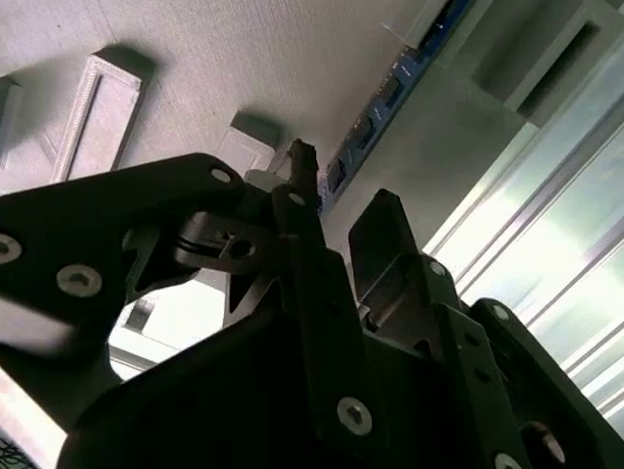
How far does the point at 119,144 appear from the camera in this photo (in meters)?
0.155

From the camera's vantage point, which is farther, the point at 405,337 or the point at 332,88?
the point at 332,88

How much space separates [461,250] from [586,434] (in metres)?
0.112

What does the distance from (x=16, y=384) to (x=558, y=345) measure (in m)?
0.230

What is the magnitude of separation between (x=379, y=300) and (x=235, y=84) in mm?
85

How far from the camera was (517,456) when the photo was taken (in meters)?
0.072

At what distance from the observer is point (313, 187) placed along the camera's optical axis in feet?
0.416

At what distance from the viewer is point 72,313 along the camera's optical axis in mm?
63

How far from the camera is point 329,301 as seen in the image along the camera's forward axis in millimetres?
85

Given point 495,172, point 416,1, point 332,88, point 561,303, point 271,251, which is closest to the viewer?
point 271,251

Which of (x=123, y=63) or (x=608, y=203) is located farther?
(x=608, y=203)

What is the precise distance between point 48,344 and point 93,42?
11.8cm

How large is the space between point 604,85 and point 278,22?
0.379 ft

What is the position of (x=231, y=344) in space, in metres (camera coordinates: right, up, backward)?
(-0.013, -0.018, -0.074)

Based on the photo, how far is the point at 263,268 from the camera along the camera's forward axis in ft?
0.344

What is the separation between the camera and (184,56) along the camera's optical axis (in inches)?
5.84

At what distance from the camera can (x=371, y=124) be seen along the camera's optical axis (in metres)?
0.145

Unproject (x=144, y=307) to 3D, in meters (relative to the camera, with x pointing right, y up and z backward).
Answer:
(-0.078, -0.034, -0.215)

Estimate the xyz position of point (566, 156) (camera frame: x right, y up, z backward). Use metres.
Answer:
(0.096, 0.029, -0.174)

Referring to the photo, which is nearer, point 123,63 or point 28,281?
point 28,281

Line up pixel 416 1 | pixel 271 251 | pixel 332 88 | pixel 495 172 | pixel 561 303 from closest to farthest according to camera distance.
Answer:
pixel 271 251 → pixel 416 1 → pixel 332 88 → pixel 495 172 → pixel 561 303

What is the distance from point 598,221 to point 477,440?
0.506 ft

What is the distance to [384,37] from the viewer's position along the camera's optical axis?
0.146 meters
